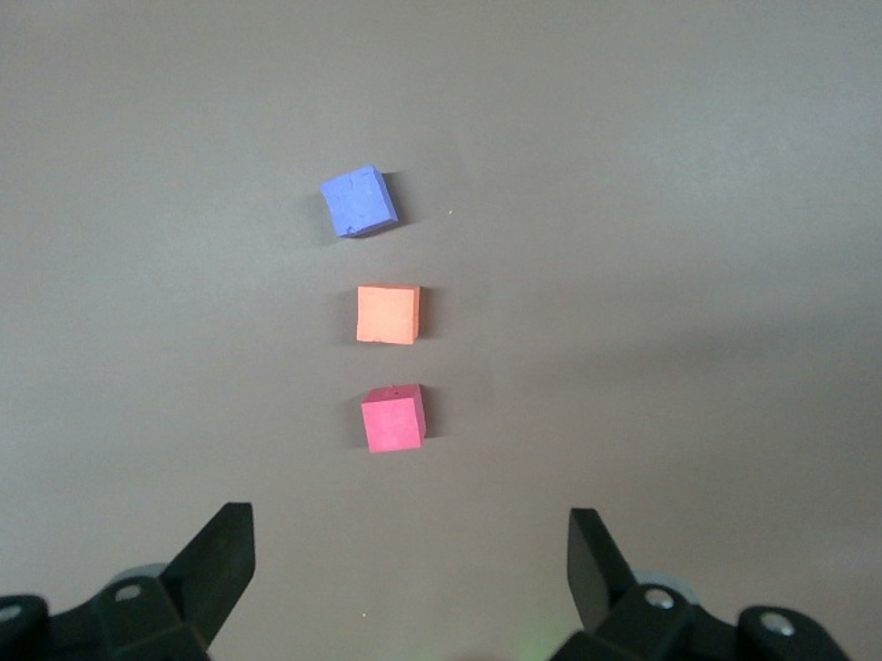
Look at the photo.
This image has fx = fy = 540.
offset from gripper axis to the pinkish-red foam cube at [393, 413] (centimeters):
4.8 left, then 6.2 down
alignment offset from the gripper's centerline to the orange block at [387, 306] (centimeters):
5.2 left, then 5.8 up
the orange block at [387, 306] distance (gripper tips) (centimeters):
42.8
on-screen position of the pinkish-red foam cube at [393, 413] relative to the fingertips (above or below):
above
